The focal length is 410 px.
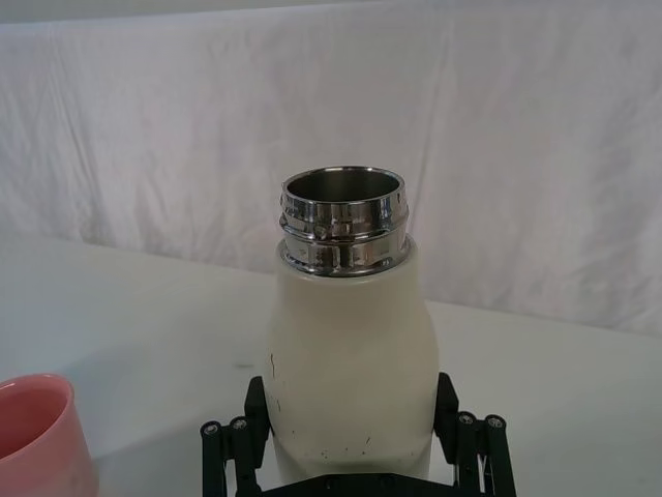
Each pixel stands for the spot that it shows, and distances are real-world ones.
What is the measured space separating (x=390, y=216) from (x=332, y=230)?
0.019 meters

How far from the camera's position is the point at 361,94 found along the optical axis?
1.497 ft

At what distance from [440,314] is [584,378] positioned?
14.5cm

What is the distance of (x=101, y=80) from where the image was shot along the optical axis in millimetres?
566

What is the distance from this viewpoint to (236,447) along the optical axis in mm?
146

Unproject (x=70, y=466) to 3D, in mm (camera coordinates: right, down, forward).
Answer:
(-158, 127, 241)

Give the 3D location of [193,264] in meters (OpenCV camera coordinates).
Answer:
(-0.194, 0.013, 0.561)

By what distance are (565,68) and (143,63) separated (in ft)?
1.645

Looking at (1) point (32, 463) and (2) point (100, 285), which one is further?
(2) point (100, 285)

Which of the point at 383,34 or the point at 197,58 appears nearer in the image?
the point at 383,34

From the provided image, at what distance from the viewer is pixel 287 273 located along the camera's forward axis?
13.4 cm

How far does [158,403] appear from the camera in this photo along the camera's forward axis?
0.342 m

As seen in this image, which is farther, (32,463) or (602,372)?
(602,372)

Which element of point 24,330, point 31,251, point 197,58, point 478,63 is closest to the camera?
point 478,63

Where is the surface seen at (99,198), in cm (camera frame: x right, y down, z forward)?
(-38.6, -9.3, 66.4)

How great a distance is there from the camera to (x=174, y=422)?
324 mm

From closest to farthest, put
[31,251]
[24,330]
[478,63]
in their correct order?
1. [478,63]
2. [24,330]
3. [31,251]

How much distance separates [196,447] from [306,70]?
0.398 m

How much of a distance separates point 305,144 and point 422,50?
0.561ft

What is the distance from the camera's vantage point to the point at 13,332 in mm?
431

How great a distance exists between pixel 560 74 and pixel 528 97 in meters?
0.033

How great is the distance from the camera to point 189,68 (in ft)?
1.685

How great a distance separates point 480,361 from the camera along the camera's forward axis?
379 millimetres
